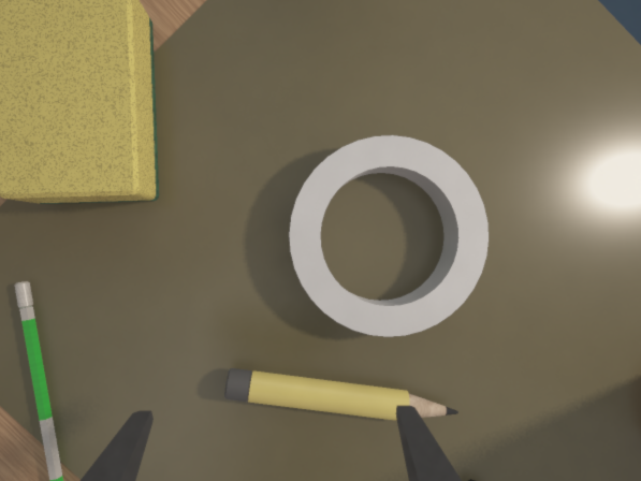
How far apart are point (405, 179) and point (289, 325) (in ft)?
0.363

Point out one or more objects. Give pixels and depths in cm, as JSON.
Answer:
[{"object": "marker", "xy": [324, 395], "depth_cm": 25.8}, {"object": "sponge", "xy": [73, 96], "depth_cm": 22.6}, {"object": "pencil", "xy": [41, 391], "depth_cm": 25.7}]

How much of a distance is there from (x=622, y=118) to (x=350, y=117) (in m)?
0.167

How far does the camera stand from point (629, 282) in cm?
28.8

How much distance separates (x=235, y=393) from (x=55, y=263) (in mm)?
128

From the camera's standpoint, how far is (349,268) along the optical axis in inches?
10.87

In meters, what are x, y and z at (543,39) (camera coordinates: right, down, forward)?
(0.135, -0.121, 0.284)

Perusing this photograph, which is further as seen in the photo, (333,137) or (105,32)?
(333,137)

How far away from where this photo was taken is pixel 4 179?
0.224 metres

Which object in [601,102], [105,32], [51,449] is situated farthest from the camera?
[601,102]

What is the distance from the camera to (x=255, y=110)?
0.892ft

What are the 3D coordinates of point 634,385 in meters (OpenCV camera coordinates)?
(0.193, 0.090, 0.289)

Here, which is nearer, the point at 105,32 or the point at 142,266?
the point at 105,32

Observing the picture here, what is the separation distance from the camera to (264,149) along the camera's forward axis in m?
0.272

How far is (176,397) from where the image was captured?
0.269 metres

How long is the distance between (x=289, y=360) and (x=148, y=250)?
10.4 cm

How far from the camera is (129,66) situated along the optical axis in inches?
9.00

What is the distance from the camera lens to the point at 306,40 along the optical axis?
274 millimetres
